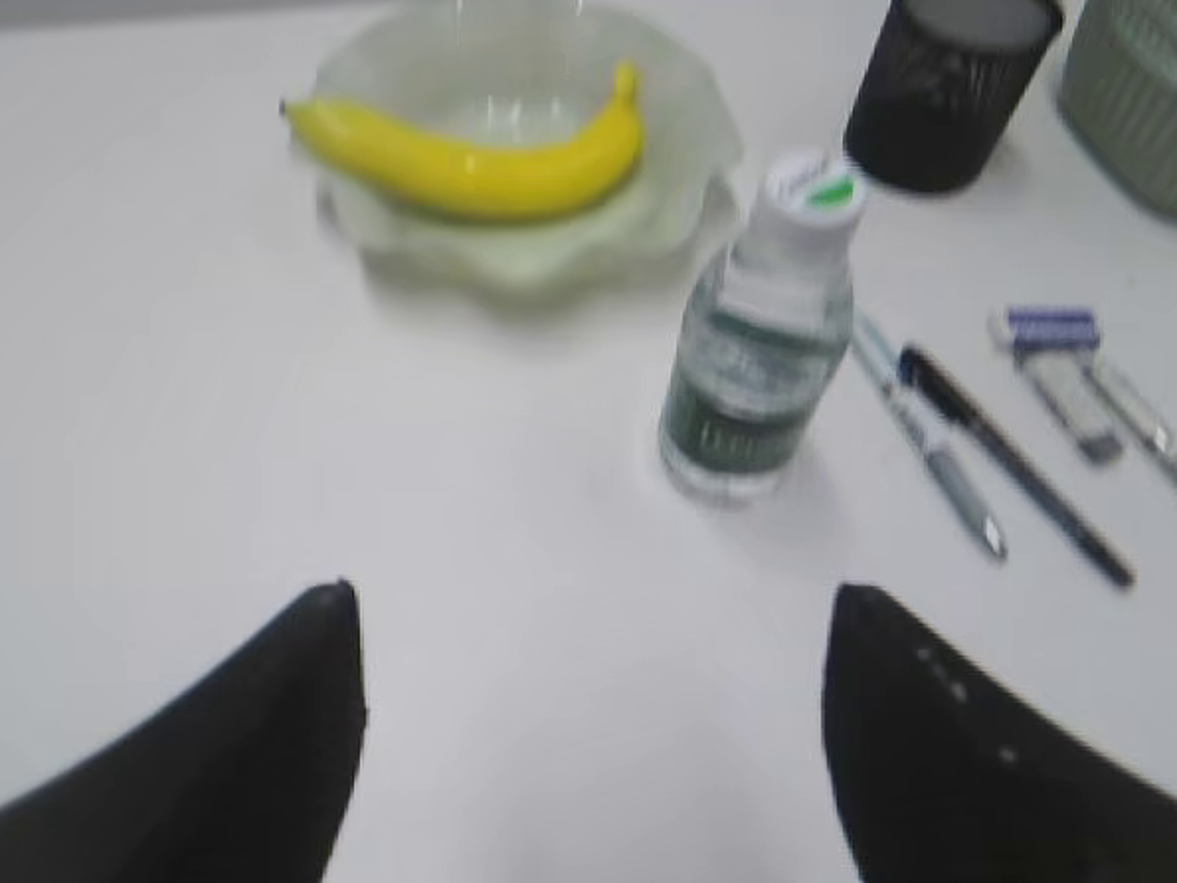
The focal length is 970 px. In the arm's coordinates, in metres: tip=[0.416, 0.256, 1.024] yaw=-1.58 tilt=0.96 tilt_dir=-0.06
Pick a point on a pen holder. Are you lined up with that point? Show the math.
Pen holder: pixel (946, 72)
Where the gripper would land, going straight down: below the picture
Error right in the picture ≈ 0.185 m
Error up in the picture ≈ 0.345 m
Picture right, in the arm's axes = (cos(yaw), sin(yaw)) = (cos(-1.58), sin(-1.58)) = (-0.009, -1.000)
Picture up, in the arm's axes = (-sin(yaw), cos(yaw)) = (1.000, -0.009)
Move = error right · picture right + error up · picture up = 0.185 · (-0.009, -1.000) + 0.345 · (1.000, -0.009) = (0.343, -0.188) m
New position = tip + move = (0.416, 0.256) + (0.343, -0.188) = (0.759, 0.068) m
Distance to move = √(0.343² + (-0.188)²) = 0.391 m
Lined up (within 0.02 m)? 0.391 ≥ 0.02, so no
